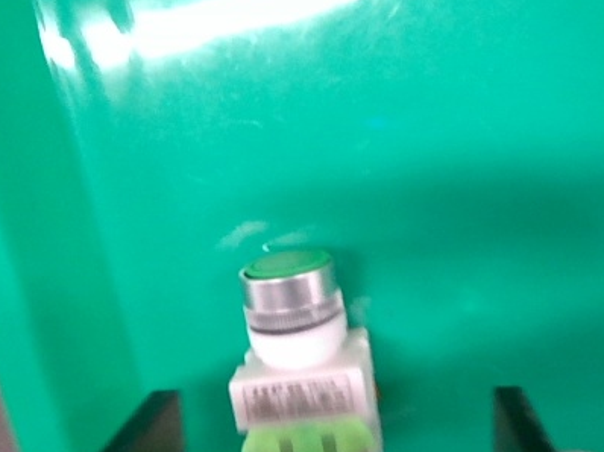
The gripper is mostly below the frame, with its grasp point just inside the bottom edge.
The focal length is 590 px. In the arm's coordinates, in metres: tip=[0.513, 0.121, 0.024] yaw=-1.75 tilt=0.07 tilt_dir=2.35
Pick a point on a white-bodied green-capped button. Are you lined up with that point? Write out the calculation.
White-bodied green-capped button: pixel (296, 363)
Spot straight below the gripper: (339, 432)
Gap right in the image ≈ -0.011 m
Gap up in the image ≈ 0.021 m
Image right, in the arm's axes = (cos(yaw), sin(yaw)) = (cos(-1.75), sin(-1.75)) = (-0.178, -0.984)
Image up, in the arm's axes = (-sin(yaw), cos(yaw)) = (0.984, -0.178)
Move = gap right * image right + gap up * image up = -0.011 * (-0.178, -0.984) + 0.021 * (0.984, -0.178) = (0.023, 0.007) m
New position = tip + move = (0.513, 0.121) + (0.023, 0.007) = (0.536, 0.128) m
Distance to move = sqrt(0.023^2 + 0.007^2) = 0.024 m
Lined up (within 0.02 m)? 0.024 >= 0.02, so no
